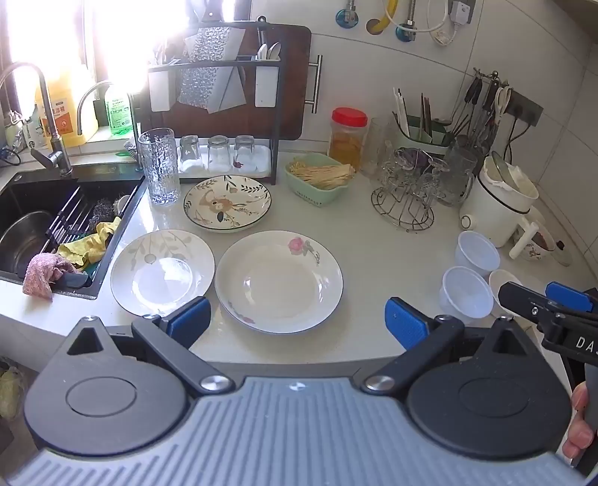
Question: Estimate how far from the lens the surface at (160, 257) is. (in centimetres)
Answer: Close to 46.0 cm.

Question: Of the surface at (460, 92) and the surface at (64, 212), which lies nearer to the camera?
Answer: The surface at (64, 212) is closer to the camera.

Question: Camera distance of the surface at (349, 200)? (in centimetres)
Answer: 64.4 cm from the camera.

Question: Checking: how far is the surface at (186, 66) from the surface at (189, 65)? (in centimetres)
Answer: That's roughly 0.6 cm.

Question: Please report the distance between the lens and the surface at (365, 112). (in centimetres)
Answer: About 69.3 cm from the camera.

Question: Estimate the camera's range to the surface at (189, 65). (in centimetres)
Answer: Its depth is about 43.6 cm.

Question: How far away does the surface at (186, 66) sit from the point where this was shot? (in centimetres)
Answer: About 43.7 cm from the camera.

